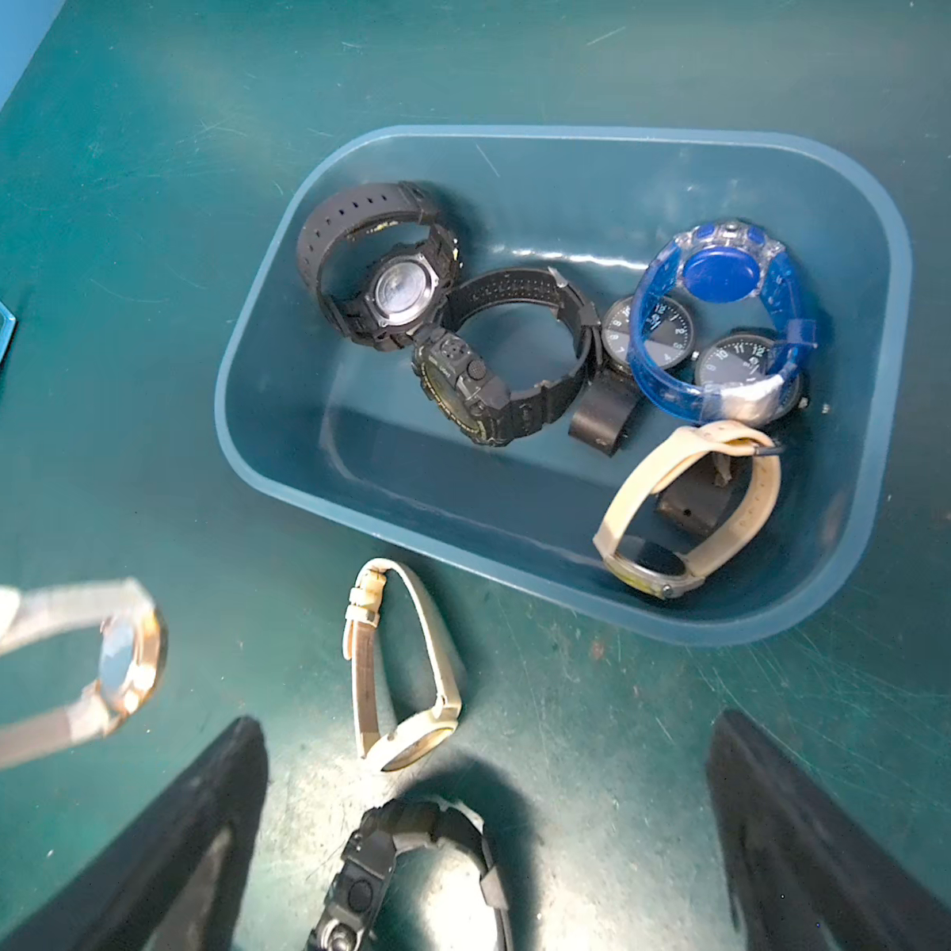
What is the two-direction offset between the gripper axis and the watch at (498, 414)? Measure in cm.
Aligning the claw with the watch at (498, 414) in the gripper frame takes 0.9 cm right and 0.7 cm up.

tcp to the watch at (498, 414) along the approach axis, how far
Measure in cm.
The approach depth from the fingertips to the watch at (498, 414) is about 13.7 cm.

